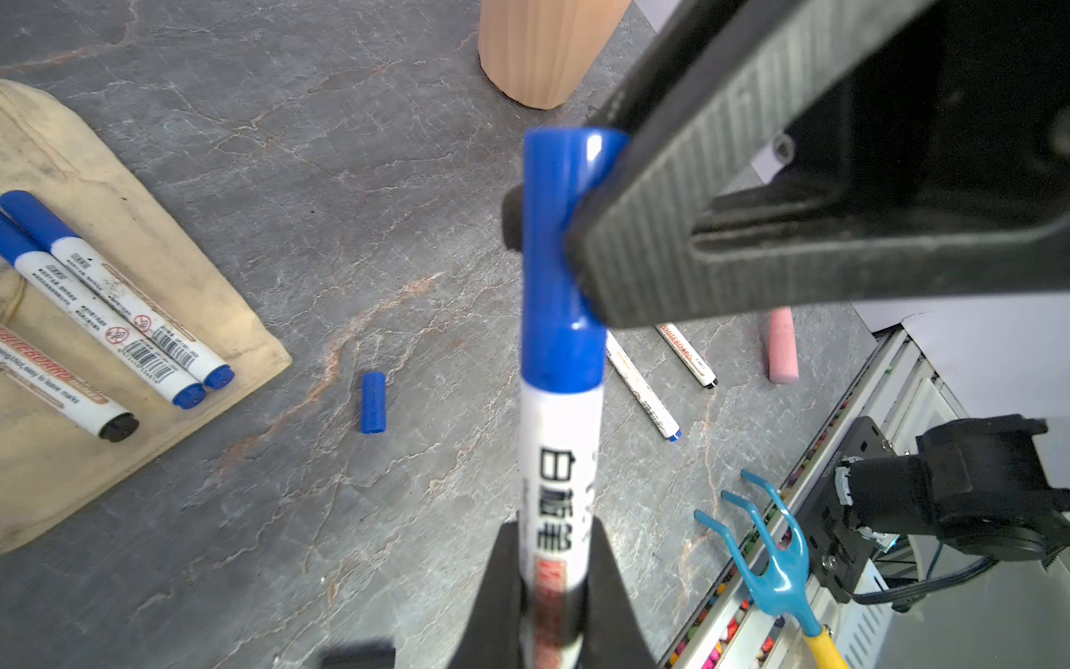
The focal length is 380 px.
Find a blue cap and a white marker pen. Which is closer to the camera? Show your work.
Blue cap: pixel (373, 398), depth ≈ 23.2 cm
White marker pen: pixel (102, 416), depth ≈ 17.6 cm
Depths: 17.6 < 23.2
Closer: white marker pen
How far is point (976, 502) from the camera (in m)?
0.27
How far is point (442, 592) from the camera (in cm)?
21.9
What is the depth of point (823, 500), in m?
0.35
